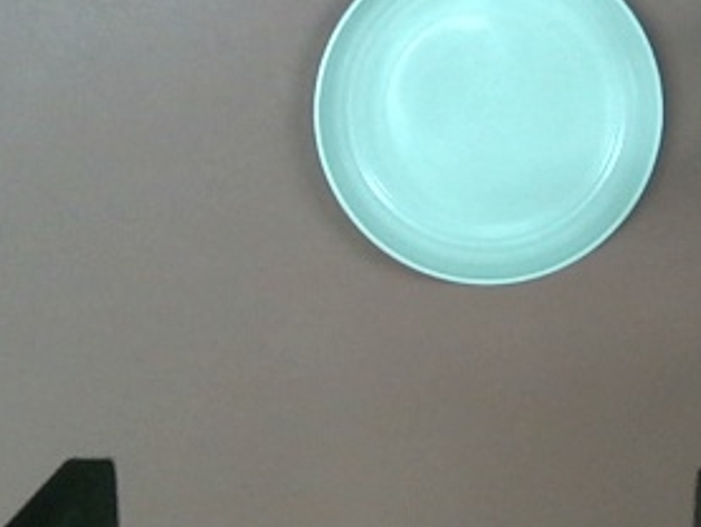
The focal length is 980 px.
Would the point at <256, 41> be more than 0.2 m from the camera in this shot?
(A) No (B) Yes
Answer: (B) Yes
I want to know how far the point at <694, 165> is from the camera.
(A) 0.10 m (B) 0.52 m (C) 0.17 m (D) 0.30 m
Answer: (B) 0.52 m
Depth reading at the point at <666, 34>?
(A) 0.88 m (B) 0.30 m (C) 0.51 m (D) 1.51 m
Answer: (C) 0.51 m
Work out how far the point at <140, 211> is from the camera's viewpoint.
(A) 0.27 m (B) 0.58 m (C) 1.23 m
Answer: (B) 0.58 m
